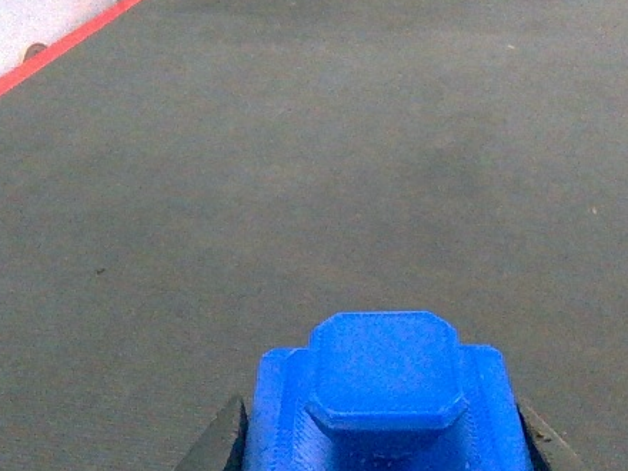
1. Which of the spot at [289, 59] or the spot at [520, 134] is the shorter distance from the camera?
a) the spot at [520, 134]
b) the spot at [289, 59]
a
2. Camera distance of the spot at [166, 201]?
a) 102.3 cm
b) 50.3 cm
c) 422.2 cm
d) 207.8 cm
b
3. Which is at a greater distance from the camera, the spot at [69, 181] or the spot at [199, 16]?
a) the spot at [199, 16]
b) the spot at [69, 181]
a
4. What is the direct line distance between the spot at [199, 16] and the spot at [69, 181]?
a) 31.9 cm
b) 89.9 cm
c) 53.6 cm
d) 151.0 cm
c
